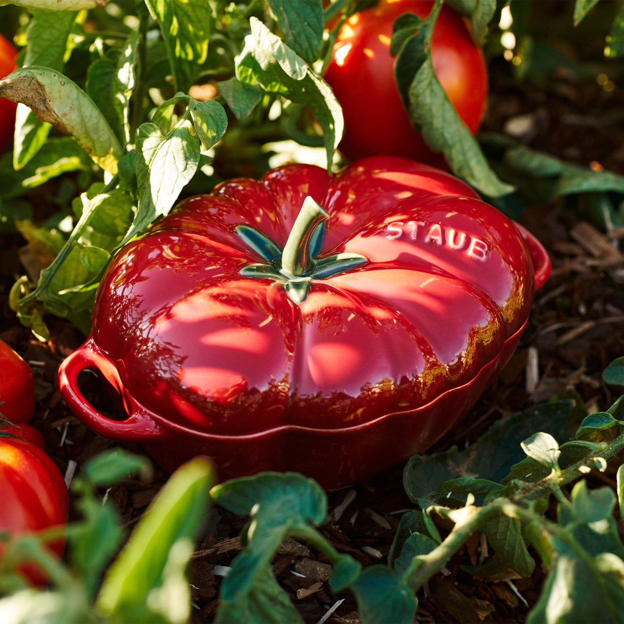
Determine whether the tomato-shaped lid at [314, 297] is located at a distance greater than 15cm from the camera. Return a boolean. true
Which is closer to where the photo was taken from, the surface at [23, 182] or the green ceramic stem finial at [296, 254]? the green ceramic stem finial at [296, 254]
What's the straight distance from the green tomato leaf at [490, 451] over to the tomato-shaped lid at [314, 297]? Round it. 10cm
What's the camera depth reading for the green tomato leaf at [490, 451]? Round it. 37cm
Between the surface at [496, 467] and the surface at [326, 415], what's closest to the camera? the surface at [326, 415]
At what distance from the camera does the surface at [326, 302] appear? Round it. 32cm
Could you work out the distance between the surface at [326, 302] and the green ceramic stem finial at [296, 254]? Round it. 2cm
